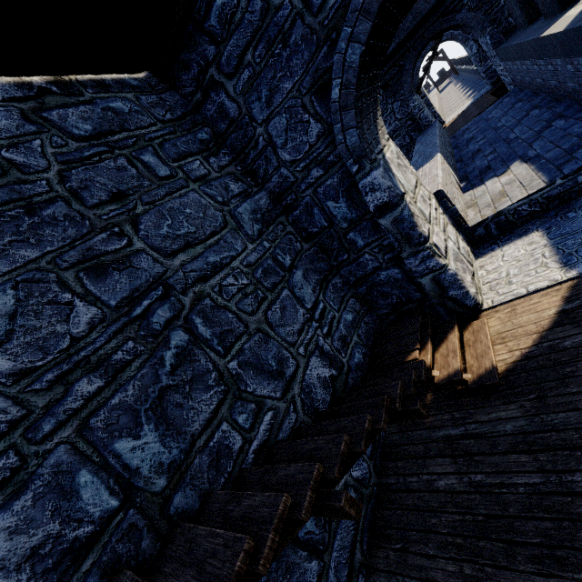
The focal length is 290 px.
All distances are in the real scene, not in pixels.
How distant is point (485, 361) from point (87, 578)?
430 cm

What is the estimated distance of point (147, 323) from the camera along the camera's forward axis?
105 inches

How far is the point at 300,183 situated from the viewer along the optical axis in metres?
4.54

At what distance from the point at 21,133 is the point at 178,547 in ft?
12.0

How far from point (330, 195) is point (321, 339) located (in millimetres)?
2189

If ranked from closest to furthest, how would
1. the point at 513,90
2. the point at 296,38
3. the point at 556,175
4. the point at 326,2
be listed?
the point at 326,2, the point at 296,38, the point at 556,175, the point at 513,90

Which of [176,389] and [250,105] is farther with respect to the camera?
[250,105]

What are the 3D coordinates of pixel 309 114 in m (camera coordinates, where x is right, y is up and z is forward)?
(0.25, 2.40, 3.94)

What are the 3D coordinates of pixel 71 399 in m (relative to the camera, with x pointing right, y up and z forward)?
(-1.58, -0.78, 2.10)

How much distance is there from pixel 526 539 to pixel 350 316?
313 centimetres

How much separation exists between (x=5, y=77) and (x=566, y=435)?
6.29 meters

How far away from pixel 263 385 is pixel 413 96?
1465cm

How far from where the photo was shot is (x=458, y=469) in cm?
313

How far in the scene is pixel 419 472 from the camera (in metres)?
3.41

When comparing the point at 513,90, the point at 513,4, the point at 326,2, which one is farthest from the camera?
the point at 513,90

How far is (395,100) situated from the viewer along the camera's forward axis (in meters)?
13.1

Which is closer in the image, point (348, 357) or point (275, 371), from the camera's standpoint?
point (275, 371)

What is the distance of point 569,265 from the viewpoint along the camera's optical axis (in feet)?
13.4

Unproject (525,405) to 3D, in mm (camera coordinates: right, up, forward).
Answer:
(2526, -1231, 3139)

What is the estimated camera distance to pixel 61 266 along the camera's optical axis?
2418 mm

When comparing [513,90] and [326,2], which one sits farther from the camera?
[513,90]

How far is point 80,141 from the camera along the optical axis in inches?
119

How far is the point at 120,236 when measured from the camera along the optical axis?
9.40ft
